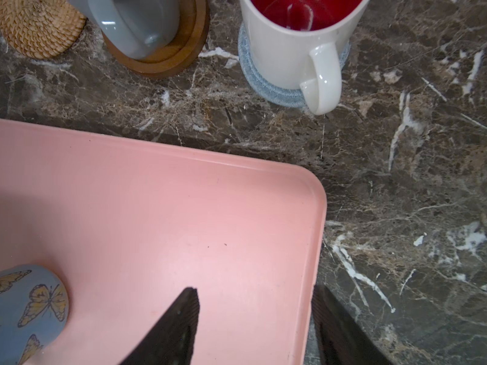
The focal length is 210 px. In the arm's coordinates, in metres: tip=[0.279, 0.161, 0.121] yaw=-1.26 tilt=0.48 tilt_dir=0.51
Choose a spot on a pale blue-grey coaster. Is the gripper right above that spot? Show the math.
Pale blue-grey coaster: pixel (272, 91)
Going straight down, the gripper lands at: (265, 236)
Offset right in the picture ≈ 0.008 m
Offset up in the picture ≈ 0.132 m
Picture right, in the arm's axes = (cos(yaw), sin(yaw)) = (cos(-1.26), sin(-1.26)) = (0.306, -0.952)
Picture up, in the arm's axes = (-sin(yaw), cos(yaw)) = (0.952, 0.306)
Move = offset right * picture right + offset up * picture up = 0.008 * (0.306, -0.952) + 0.132 * (0.952, 0.306) = (0.128, 0.033) m
New position = tip + move = (0.279, 0.161) + (0.128, 0.033) = (0.407, 0.194) m
Length of the move = sqrt(0.128^2 + 0.033^2) = 0.132 m
Lined up (within 0.02 m)? 0.132 >= 0.02, so no
